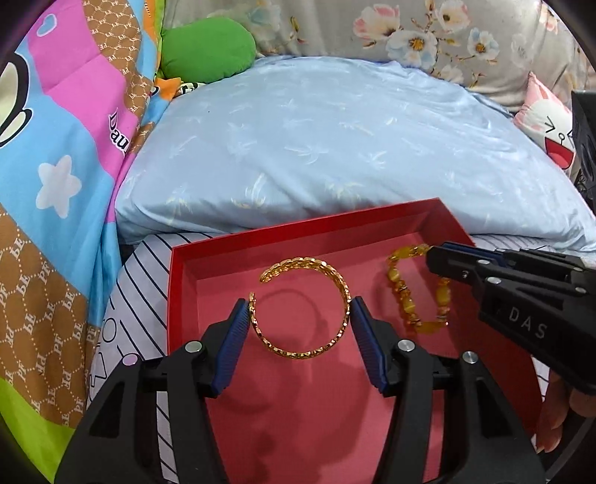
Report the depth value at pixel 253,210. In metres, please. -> 0.207 m
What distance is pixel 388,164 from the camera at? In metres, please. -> 0.242 m
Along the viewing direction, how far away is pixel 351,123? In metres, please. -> 0.304 m
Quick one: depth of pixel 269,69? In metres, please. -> 0.567 m
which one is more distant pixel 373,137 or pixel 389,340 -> pixel 373,137
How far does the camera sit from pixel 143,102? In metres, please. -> 0.275 m
